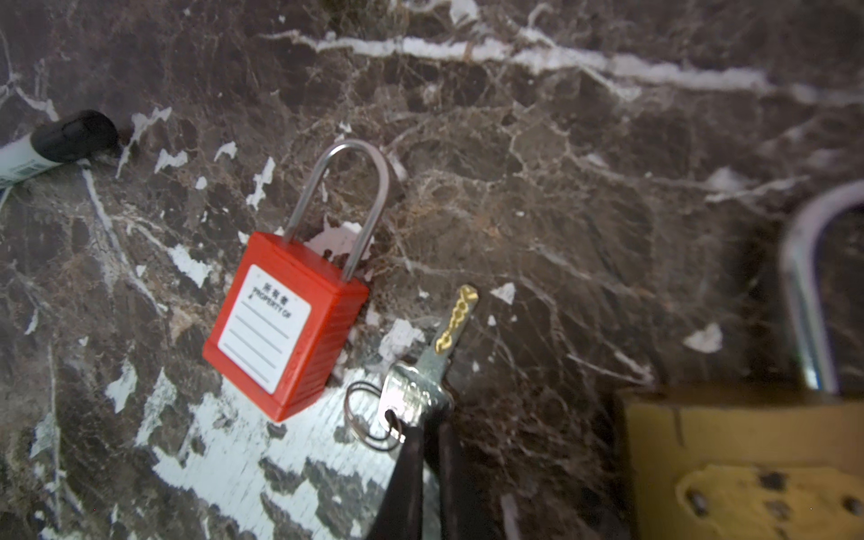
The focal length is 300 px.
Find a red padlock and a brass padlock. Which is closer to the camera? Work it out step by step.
Red padlock: at (295, 300), depth ≈ 9.3 cm
Brass padlock: at (745, 460), depth ≈ 6.3 cm
Comparison: 6.3 < 9.3
Closer: brass padlock
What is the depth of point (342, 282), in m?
0.097
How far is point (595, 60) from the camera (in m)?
0.090
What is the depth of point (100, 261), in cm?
15.2
